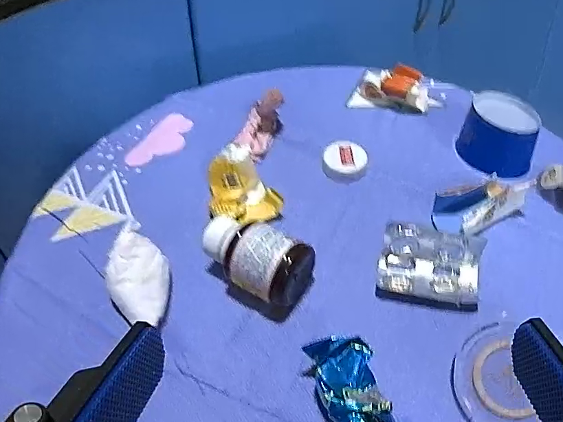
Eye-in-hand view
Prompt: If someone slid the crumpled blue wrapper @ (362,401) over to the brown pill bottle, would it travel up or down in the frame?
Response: up

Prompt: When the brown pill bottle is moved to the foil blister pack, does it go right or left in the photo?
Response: right

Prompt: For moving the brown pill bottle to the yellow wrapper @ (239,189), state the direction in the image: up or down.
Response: up

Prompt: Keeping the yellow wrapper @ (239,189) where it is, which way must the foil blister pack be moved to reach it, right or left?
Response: left

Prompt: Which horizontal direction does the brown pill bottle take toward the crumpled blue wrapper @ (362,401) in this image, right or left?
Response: right

